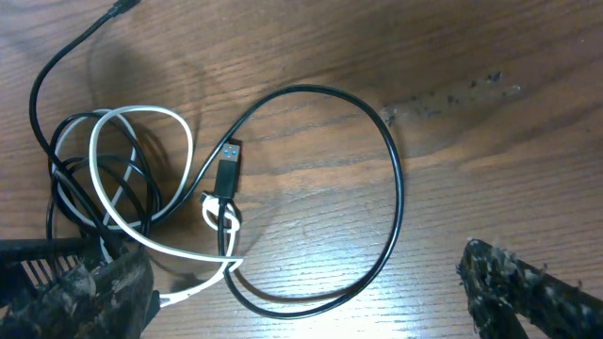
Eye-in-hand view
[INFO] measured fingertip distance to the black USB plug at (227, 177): 5.7in
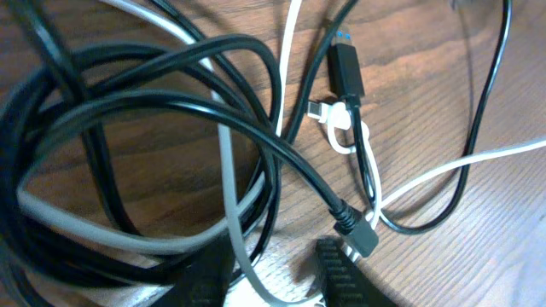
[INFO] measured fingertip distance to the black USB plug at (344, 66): 3.8in
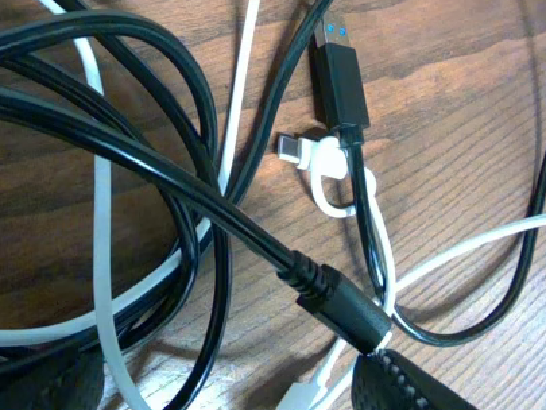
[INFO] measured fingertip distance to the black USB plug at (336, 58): 4.1in
